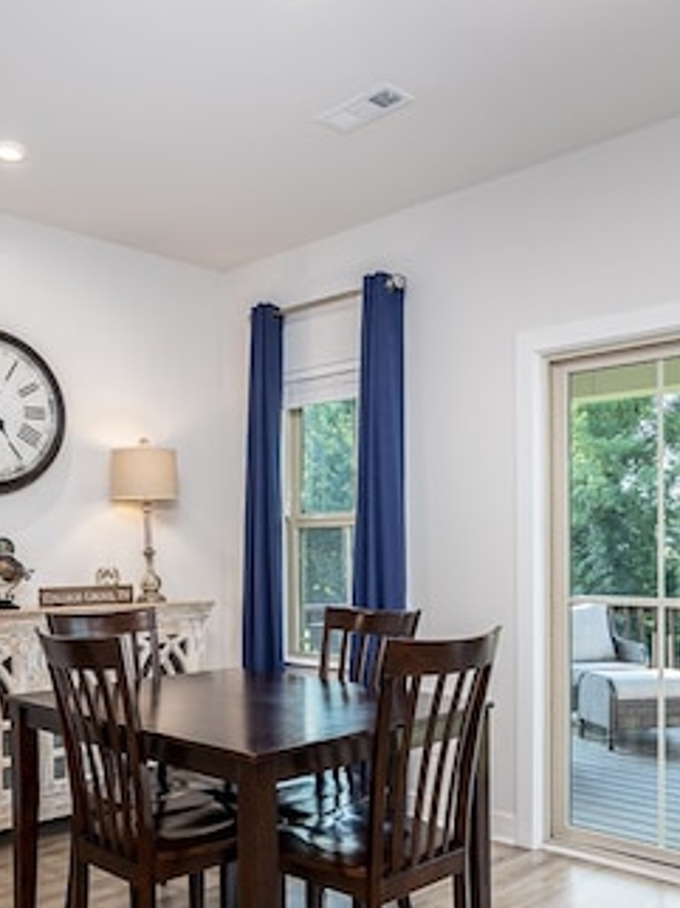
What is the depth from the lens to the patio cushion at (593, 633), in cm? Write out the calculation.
Edges: (593, 602), (593, 662)
True size parallel to the image plane ≈ 24.4 cm
Size in pixels = 662 - 602 = 60 px
Focal length ≈ 920 px
Distance from the camera = focal length * true size / size in pixels = 920 * 24.4 / 60 = 374.1 cm
